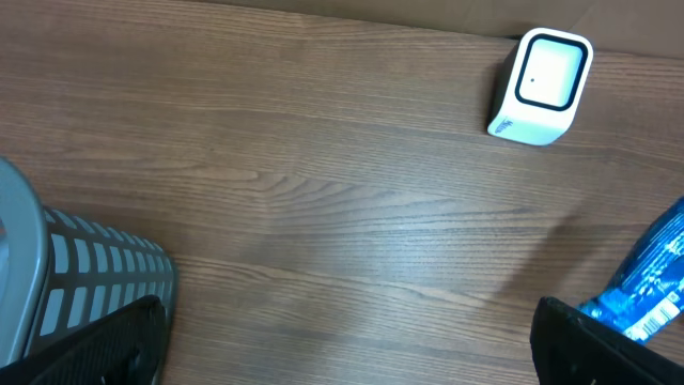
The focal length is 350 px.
Q: The gripper must shift which way to line up with the white barcode label @ [664, 313], left or right?
A: Right
Q: how far do I still have to push forward to be even with the blue packet
Use mm.
A: 160 millimeters
Q: Suppose you drive the end effector forward by 90 millimeters. Would you still come up short of the white barcode label @ [664, 313]?
A: Yes
Q: Left or right of the gripper: the blue packet?
A: Right
